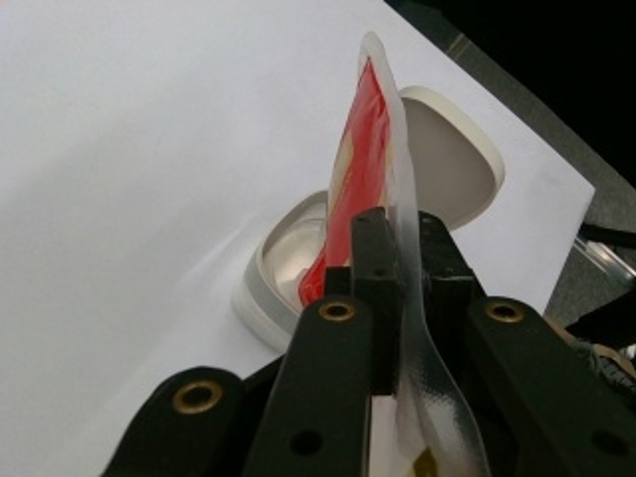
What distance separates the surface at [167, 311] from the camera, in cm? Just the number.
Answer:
29.7
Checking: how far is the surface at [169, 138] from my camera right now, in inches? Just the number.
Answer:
13.3
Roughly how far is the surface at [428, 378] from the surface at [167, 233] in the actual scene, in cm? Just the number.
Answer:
27.1
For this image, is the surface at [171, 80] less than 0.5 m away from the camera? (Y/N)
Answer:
Y.
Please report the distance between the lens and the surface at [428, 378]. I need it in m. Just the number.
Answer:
0.075
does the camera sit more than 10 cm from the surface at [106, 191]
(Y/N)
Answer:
Y.
